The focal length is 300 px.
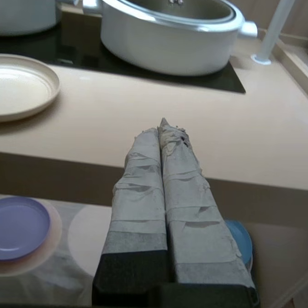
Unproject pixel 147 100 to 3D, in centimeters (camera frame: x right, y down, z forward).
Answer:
(-1.3, -9.8, 53.6)

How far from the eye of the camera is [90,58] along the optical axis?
620 mm

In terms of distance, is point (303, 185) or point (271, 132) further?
point (271, 132)

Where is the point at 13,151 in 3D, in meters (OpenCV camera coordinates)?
(-0.186, -0.004, 0.376)

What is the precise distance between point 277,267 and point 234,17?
59.2 cm

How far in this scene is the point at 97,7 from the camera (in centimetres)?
62.8

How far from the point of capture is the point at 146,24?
54.6cm

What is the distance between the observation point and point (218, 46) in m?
0.603

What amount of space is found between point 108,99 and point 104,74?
0.089 metres

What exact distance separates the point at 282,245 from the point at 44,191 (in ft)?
1.912

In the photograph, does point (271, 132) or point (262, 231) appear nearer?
point (271, 132)

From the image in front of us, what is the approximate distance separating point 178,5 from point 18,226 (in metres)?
0.702

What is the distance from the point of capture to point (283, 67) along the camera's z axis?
78.8cm

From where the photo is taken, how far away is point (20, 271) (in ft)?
2.168

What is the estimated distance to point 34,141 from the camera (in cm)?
39.8

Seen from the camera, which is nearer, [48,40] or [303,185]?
[303,185]

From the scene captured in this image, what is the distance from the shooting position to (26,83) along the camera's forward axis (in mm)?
505
